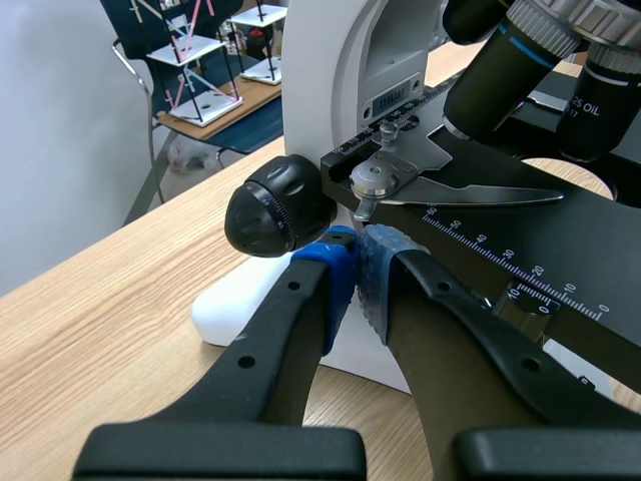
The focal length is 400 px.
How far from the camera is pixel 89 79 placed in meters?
1.21

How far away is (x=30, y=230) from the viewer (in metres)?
1.06

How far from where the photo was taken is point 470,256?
0.13m

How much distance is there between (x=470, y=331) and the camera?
0.07m

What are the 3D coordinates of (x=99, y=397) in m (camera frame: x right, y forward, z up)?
(-0.170, 0.295, -0.114)

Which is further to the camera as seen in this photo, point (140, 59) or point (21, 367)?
point (140, 59)

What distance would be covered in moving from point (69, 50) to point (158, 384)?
1.23m

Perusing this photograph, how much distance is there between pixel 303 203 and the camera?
217 millimetres

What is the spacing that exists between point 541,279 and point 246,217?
14.5cm

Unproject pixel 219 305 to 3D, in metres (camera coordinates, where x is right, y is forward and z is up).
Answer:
(-0.076, 0.287, -0.042)

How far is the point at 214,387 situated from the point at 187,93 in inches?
49.15

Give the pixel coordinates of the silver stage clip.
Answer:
(457, 190)

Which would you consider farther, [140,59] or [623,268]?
[140,59]

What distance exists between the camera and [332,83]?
0.18m

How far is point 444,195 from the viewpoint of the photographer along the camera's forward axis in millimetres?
145

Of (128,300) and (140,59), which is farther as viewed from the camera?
(140,59)

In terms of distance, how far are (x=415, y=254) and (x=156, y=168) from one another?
155.3 centimetres

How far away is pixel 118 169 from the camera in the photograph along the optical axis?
133.1cm
